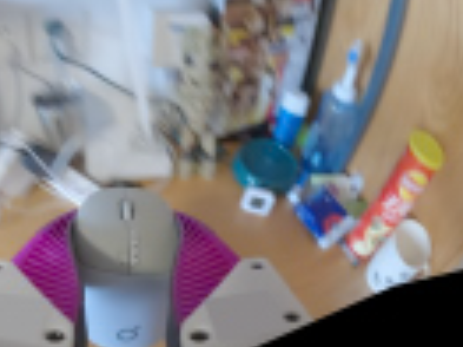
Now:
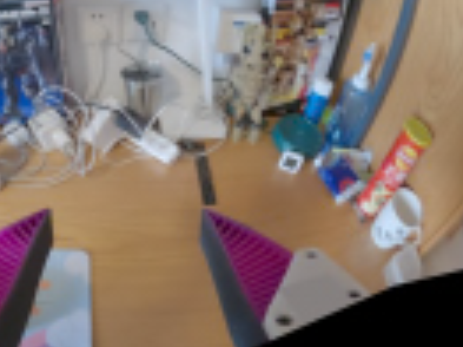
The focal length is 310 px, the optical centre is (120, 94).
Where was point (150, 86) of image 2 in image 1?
[67, 115]
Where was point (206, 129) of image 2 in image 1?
[145, 164]
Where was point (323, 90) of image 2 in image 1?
[296, 106]
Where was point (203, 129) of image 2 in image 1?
[140, 165]
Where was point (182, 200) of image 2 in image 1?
hidden
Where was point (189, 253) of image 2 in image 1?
hidden
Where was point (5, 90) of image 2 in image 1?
out of view
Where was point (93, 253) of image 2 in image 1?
out of view
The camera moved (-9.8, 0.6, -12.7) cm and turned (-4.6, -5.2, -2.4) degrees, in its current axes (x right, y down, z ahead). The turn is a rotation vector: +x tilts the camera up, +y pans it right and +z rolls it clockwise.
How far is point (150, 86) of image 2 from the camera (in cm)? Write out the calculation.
Match in image 1: (67, 115)
Lens distortion: small
Without the rotation = (67, 115) rotated by (4.6, 5.2, 2.4) degrees = (95, 88)
Shift in x = 95 - 150 = -55 px
Pixels from centre = 95 - 120 = -25 px
Depth = (focal length * move right - pixels from centre * move ahead) / shift = (310 * (-9.8) - (-25) * (-12.7)) / (-55) = (-3038 - 317.5) / (-55) = -3355.5 / (-55) = 61.0 cm
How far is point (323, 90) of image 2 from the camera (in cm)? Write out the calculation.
Match in image 1: (296, 106)
Lens distortion: too large to triangulate
Depth by eye ~ 57.5 cm
